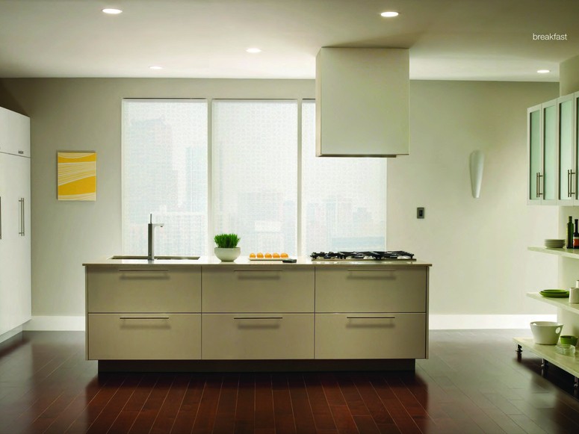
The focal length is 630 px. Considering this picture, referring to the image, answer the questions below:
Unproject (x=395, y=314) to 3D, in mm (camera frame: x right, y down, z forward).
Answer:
(802, 740, 4742)

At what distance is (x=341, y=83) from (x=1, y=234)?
3.28 meters

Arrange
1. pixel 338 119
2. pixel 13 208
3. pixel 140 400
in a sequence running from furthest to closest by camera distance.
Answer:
pixel 13 208 → pixel 338 119 → pixel 140 400

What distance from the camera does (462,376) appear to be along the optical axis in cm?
468

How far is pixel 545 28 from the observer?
4398 millimetres

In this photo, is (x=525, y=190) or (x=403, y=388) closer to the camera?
(x=403, y=388)

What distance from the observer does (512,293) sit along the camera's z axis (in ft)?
21.6

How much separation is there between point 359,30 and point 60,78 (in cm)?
342

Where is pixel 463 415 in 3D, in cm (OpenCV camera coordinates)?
(106, 121, 381)

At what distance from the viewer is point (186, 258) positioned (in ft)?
16.7

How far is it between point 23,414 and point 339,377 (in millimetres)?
2166

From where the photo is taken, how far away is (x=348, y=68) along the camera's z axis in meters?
4.98

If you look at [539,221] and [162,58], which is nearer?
[162,58]

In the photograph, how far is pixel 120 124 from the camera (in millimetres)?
6380

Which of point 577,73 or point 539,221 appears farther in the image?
point 539,221

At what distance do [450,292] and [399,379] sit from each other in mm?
2169

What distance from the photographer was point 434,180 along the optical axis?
653cm

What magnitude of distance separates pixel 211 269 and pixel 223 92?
2367mm

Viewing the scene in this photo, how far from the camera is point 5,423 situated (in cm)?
361

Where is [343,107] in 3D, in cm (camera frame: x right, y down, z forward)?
(43, -86, 497)

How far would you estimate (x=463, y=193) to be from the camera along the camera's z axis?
21.5ft

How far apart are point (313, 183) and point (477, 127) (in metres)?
1.81

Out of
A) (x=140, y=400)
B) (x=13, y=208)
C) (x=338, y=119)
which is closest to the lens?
(x=140, y=400)
